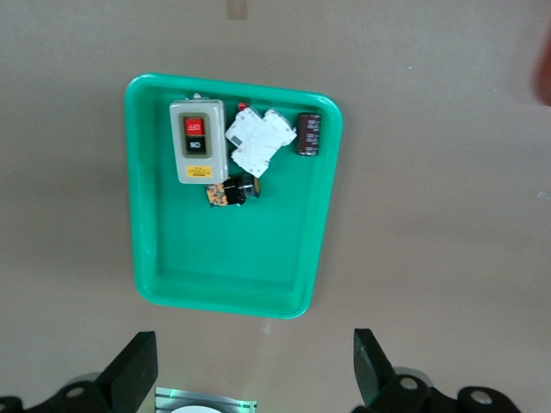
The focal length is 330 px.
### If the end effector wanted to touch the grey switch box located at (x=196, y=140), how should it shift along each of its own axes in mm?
left: 85, up: 123, forward: 236

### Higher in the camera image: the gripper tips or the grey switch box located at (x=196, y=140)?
the grey switch box located at (x=196, y=140)

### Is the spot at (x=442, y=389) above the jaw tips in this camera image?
no

